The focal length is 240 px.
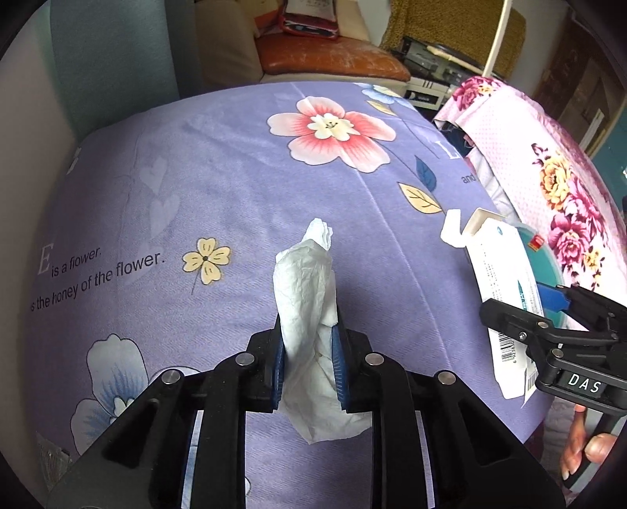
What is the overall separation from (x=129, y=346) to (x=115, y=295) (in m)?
0.047

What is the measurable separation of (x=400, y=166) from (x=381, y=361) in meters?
0.241

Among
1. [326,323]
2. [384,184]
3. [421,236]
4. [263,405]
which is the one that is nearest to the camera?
[263,405]

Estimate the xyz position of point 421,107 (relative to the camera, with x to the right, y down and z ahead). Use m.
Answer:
(0.693, -0.887, 1.135)

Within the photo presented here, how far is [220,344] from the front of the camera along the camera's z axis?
15.1 centimetres

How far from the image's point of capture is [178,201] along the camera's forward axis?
0.204m

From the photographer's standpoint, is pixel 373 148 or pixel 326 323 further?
pixel 373 148

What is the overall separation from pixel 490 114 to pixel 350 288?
66.8 cm

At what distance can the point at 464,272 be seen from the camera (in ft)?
0.639

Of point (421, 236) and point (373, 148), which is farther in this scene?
point (373, 148)

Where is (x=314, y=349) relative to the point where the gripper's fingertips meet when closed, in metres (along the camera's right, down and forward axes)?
(0.004, 0.008, -0.029)

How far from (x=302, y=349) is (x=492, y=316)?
0.121m

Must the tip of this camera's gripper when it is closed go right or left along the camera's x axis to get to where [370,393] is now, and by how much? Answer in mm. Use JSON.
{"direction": "right", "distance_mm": 20}

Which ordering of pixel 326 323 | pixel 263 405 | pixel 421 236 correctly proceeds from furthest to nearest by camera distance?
pixel 421 236 → pixel 326 323 → pixel 263 405

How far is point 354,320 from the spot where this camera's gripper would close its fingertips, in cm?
5.3

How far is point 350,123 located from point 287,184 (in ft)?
0.474

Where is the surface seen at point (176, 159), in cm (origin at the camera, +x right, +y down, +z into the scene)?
(-14.7, -10.8, 23.0)

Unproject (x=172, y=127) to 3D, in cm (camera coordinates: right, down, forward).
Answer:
(-18.3, -17.3, 25.8)

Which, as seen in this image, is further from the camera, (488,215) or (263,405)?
(488,215)

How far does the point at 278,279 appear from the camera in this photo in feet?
0.303

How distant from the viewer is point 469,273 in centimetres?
19.4

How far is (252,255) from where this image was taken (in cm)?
18.6

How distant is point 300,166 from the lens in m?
0.236

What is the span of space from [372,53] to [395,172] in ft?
3.112

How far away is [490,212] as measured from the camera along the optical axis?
0.135 metres

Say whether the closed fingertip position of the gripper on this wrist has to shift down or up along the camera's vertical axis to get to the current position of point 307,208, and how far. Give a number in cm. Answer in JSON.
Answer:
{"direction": "up", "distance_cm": 7.6}

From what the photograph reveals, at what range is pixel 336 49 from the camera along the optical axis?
710 millimetres
